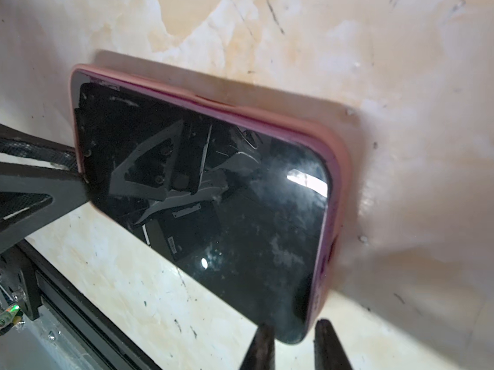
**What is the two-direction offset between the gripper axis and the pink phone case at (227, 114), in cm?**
left 2.0 / up 5.8

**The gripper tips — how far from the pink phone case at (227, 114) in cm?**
7.1

